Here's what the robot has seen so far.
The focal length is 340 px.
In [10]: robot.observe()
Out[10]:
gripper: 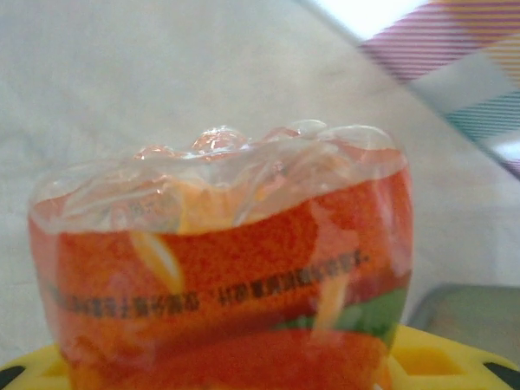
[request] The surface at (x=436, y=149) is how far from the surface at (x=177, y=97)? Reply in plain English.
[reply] They're about 13.4 inches apart.
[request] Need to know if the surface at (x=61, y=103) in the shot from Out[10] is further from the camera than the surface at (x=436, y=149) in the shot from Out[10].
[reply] No
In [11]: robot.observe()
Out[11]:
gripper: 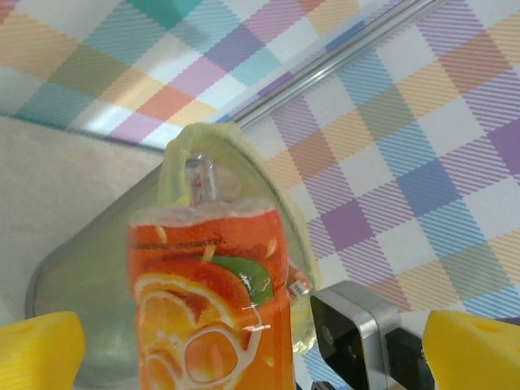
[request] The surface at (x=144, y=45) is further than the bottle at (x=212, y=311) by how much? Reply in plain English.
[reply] Something like 15.6 inches.
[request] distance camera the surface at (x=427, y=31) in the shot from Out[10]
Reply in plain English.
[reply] The surface at (x=427, y=31) in the shot from Out[10] sits about 13.8 inches away.
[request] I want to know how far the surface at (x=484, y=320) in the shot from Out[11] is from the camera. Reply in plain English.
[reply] Somewhere near 3.3 inches.
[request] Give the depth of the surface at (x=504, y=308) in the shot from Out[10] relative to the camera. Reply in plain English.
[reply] It's 12.2 inches away.
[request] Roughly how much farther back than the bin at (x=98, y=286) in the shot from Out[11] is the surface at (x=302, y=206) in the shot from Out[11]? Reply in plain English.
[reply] Around 17.7 inches deeper.
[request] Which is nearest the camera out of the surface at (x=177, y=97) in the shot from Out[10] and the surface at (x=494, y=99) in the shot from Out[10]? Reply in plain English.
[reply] Going with the surface at (x=177, y=97) in the shot from Out[10].
